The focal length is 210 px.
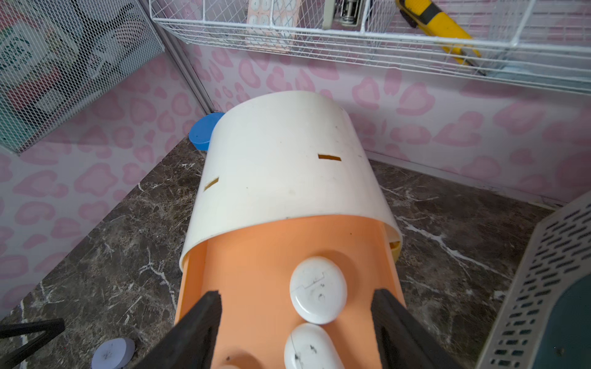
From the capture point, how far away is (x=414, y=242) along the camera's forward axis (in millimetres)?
362

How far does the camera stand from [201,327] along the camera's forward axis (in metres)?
0.08

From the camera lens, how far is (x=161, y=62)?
1.958 feet

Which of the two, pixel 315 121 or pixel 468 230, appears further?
pixel 468 230

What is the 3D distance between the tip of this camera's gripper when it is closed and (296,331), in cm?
9.2

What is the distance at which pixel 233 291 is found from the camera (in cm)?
20.1

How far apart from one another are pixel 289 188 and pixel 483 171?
0.44 m

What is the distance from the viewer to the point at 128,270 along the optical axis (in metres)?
0.45

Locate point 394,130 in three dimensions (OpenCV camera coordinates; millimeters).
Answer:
(215, -107, 439)

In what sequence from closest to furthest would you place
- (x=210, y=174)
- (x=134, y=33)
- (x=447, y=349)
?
(x=210, y=174), (x=447, y=349), (x=134, y=33)

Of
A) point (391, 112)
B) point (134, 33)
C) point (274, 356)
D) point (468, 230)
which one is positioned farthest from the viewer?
point (134, 33)

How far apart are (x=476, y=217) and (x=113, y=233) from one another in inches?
30.88

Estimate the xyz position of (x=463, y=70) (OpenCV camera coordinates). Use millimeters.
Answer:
(173, -108, 209)

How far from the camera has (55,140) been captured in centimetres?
47.1

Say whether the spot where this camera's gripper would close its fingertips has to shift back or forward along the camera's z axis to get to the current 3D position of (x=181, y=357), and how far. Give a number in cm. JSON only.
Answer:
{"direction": "back", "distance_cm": 3.2}

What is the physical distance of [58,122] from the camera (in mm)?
386

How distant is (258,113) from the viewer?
23.1 cm

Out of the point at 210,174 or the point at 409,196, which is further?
the point at 409,196

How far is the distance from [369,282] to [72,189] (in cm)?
70.9

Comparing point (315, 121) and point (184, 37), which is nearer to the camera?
point (315, 121)

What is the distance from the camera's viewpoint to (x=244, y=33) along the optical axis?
1.009 ft

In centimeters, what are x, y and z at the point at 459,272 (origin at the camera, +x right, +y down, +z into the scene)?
(26.1, 12.9, 32.4)

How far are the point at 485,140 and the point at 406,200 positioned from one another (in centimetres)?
15.8

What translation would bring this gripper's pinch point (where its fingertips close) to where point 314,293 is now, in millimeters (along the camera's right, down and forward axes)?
(17, 33, 76)

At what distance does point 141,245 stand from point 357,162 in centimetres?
51.7

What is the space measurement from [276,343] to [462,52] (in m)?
0.30

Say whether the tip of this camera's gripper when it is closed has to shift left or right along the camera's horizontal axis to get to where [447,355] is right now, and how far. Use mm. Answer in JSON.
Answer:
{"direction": "right", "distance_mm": 45}
